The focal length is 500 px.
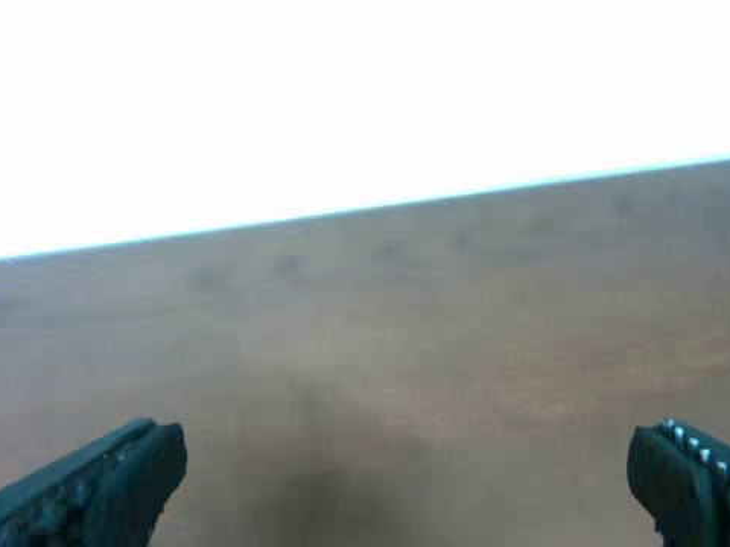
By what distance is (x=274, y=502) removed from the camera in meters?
0.354

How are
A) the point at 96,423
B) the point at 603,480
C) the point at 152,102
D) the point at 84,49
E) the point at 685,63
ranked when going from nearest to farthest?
the point at 603,480, the point at 96,423, the point at 84,49, the point at 152,102, the point at 685,63

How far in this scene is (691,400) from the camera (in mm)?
397

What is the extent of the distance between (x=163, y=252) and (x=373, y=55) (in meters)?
0.323

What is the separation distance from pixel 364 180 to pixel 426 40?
175 millimetres

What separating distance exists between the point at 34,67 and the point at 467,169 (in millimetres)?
468

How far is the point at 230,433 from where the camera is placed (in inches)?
15.69

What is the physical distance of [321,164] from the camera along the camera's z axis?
59.2 cm

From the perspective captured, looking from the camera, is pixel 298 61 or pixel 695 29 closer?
pixel 298 61

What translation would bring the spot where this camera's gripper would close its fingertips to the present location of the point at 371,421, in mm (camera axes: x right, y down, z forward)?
(-2, 86, 305)

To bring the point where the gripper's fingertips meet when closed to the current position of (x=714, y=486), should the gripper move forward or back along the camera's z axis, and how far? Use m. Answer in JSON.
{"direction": "back", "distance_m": 0.027}

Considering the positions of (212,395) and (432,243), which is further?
(432,243)

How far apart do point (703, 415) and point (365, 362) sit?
0.291m

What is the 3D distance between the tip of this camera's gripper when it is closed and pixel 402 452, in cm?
30.2

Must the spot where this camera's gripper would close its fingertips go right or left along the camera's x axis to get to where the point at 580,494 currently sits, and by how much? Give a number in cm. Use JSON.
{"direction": "right", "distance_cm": 14.8}

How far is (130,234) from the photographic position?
0.597 m

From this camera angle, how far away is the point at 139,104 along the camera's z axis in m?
0.513

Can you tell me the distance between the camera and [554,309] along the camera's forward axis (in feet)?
1.613

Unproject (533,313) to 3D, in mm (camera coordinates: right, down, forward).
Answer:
(171, 41, 487)

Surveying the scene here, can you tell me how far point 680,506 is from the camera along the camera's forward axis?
2.98 inches

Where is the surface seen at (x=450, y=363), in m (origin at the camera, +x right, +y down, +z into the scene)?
(0.079, 0.082, 0.443)

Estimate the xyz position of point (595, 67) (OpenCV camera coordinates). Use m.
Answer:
(0.288, -0.258, 0.590)

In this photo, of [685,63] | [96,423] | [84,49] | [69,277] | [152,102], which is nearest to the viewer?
[96,423]

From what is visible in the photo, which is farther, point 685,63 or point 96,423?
point 685,63

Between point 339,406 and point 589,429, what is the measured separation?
204 mm

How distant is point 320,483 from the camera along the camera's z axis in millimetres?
362

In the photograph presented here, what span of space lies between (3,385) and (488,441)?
41.0 centimetres
